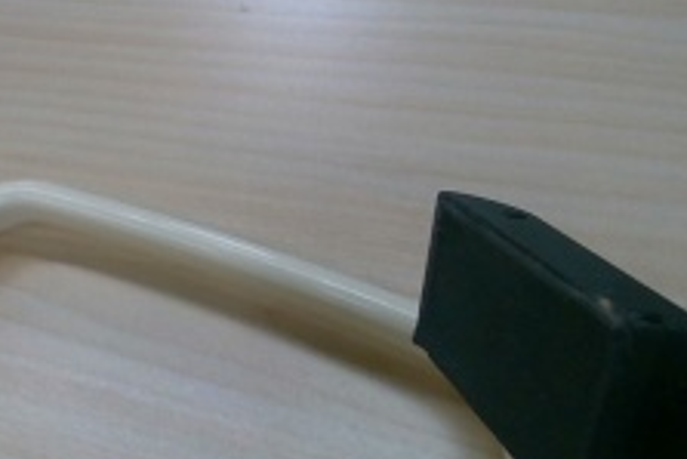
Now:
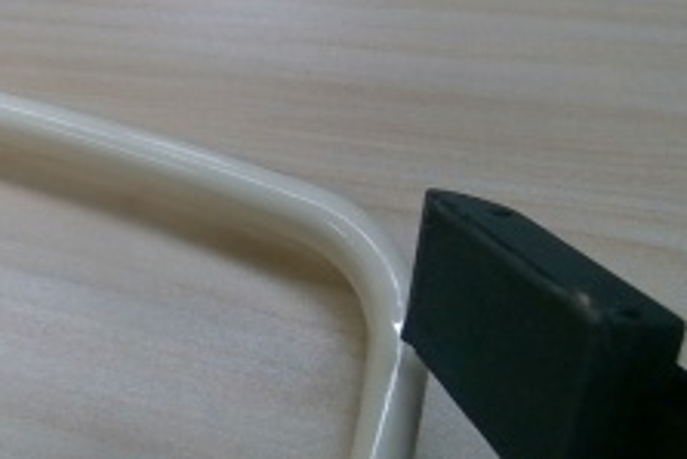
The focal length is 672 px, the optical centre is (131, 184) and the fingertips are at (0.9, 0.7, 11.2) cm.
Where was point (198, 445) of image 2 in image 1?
out of view
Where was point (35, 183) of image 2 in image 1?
[183, 292]
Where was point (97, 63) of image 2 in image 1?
[232, 183]
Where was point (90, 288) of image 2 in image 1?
[239, 391]
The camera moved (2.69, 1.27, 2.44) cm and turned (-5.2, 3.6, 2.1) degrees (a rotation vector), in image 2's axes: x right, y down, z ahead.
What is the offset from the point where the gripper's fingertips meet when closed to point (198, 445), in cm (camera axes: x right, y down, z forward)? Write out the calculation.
Same point in image 1: out of view, so can't triangulate
Estimated depth ~ 12.8 cm
Right of the camera = (x - centre x) * depth / focal length = (198 - 131) * 12.8 / 672 = 1.3 cm
Down from the camera = (y - centre y) * depth / focal length = (445 - 184) * 12.8 / 672 = 5.0 cm
From the fingertips = (right, down, depth) - fingertips = (1.3, 5.0, 12.8) - (0.9, 0.7, 11.2) = (0.4, 4.3, 1.6) cm
If I closed now, would that point be between the fingertips? no
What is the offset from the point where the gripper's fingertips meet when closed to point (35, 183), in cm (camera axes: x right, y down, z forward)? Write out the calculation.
Same point in image 1: (183, 292)
Lens distortion: small
With the camera's turn undone = (183, 292) rotated by (5.2, -3.6, -2.1) degrees = (143, 229)
Disparity in x = 143 - 35 = 108 px
Pixels from centre = 143 - 131 = 12 px
Depth = (focal length * move right - pixels from centre * move ahead) / disparity = (672 * 2.69 - 12 * 2.44) / 108 = (1807.68 - 29.28) / 108 = 1778.4 / 108 = 16.5 cm
Right of the camera = (x - centre x) * depth / focal length = (35 - 131) * 16.5 / 672 = -2.4 cm
Down from the camera = (y - centre y) * depth / focal length = (183 - 184) * 16.5 / 672 = 0.0 cm
From the fingertips = (right, down, depth) - fingertips = (-2.4, 0.0, 16.5) - (0.9, 0.7, 11.2) = (-3.3, -0.7, 5.3) cm
If I closed now, would that point be between the fingertips? no
